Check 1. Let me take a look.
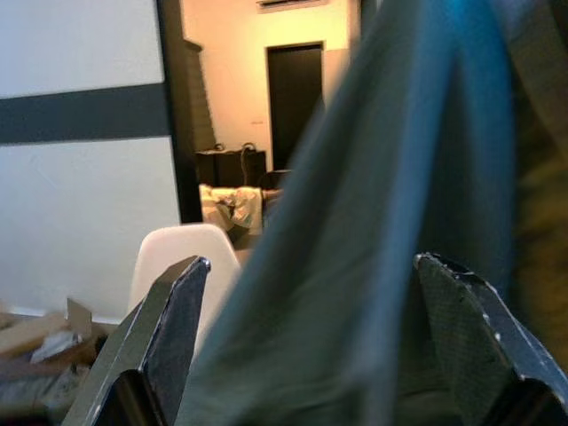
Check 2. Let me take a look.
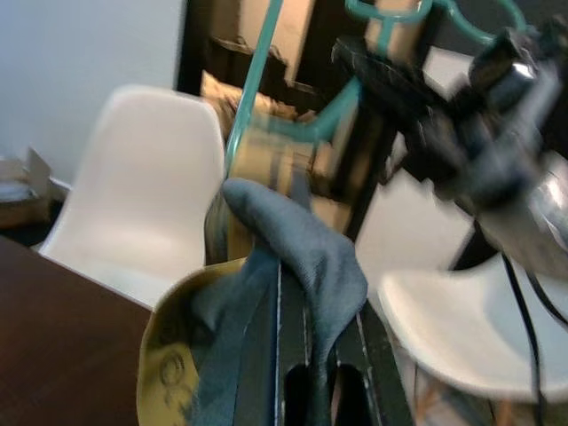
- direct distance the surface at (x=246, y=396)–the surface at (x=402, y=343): 934 mm
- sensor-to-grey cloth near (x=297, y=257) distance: 83 mm
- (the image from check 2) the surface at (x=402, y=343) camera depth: 897 mm
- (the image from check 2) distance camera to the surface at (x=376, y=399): 63 mm
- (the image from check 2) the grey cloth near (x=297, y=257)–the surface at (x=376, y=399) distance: 33 mm
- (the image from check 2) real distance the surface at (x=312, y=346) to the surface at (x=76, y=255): 862 mm
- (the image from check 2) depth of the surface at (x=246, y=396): 63 mm
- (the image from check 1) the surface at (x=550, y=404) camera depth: 64 mm
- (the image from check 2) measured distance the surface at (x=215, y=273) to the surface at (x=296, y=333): 56 mm
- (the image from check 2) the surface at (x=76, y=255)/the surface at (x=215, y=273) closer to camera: the surface at (x=215, y=273)
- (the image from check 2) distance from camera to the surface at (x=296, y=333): 71 mm
